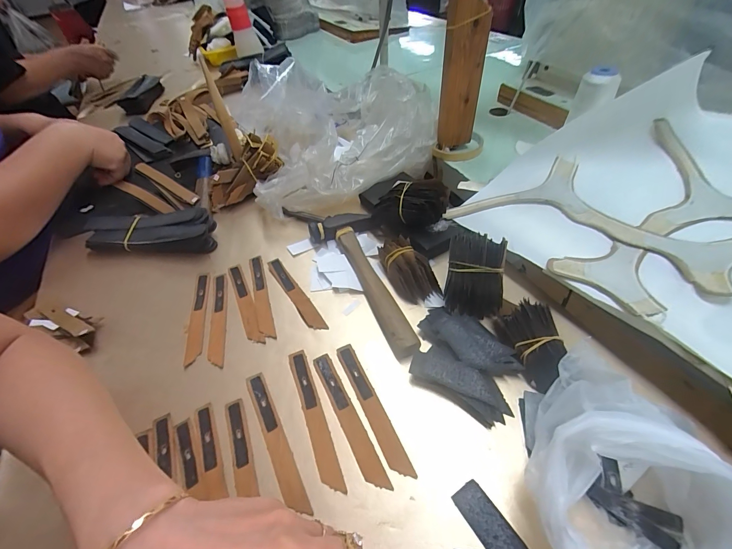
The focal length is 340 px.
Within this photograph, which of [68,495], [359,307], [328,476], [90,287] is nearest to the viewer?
[68,495]

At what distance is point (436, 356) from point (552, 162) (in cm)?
29.3

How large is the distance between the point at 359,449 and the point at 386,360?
82mm

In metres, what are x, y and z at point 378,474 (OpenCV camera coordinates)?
(0.010, 0.155, 0.260)

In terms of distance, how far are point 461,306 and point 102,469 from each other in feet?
0.990

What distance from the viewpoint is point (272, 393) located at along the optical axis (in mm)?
310

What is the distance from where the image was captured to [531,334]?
11.72 inches

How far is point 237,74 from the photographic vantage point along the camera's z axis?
0.801 meters

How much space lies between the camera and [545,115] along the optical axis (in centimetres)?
52.9

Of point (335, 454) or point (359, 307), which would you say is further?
point (359, 307)

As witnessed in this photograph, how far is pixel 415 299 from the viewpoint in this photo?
365mm

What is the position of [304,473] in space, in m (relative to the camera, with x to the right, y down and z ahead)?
(-0.049, 0.158, 0.265)

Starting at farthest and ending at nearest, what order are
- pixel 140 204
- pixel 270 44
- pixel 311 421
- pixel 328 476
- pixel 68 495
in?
pixel 270 44 > pixel 140 204 > pixel 311 421 > pixel 328 476 > pixel 68 495

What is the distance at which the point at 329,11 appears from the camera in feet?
3.357

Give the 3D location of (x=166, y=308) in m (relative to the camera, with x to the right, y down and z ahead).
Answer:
(-0.232, 0.039, 0.389)

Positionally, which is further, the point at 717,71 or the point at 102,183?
the point at 102,183

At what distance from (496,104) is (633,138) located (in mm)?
249

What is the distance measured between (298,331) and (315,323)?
0.019 meters

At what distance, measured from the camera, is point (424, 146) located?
472 mm

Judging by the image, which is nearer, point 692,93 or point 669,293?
point 669,293

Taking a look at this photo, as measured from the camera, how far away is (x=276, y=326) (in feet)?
1.190

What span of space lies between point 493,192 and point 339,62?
0.821 metres

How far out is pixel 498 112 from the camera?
571 mm
